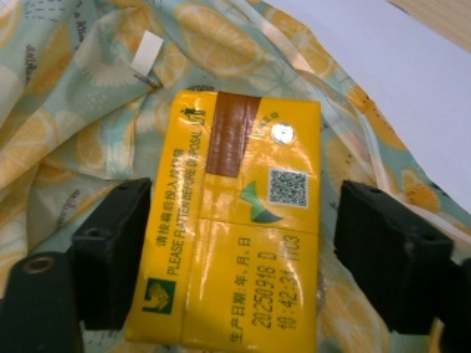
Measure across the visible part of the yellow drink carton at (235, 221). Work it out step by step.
Real size ≈ 3.8 cm
Edge pixels: (149, 218), (316, 225)
Size in pixels = √((316 − 149)² + (225 − 218)²) = 167 px
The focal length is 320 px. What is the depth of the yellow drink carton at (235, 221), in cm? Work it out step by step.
Distance = focal length × real size / size in pixels = 320 × 3.8 / 167 = 7.3 cm
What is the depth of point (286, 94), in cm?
17.3
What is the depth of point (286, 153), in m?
0.08
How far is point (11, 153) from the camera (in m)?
0.14
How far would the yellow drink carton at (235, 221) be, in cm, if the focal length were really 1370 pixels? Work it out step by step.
Distance = focal length × real size / size in pixels = 1370 × 3.8 / 167 = 31.2 cm
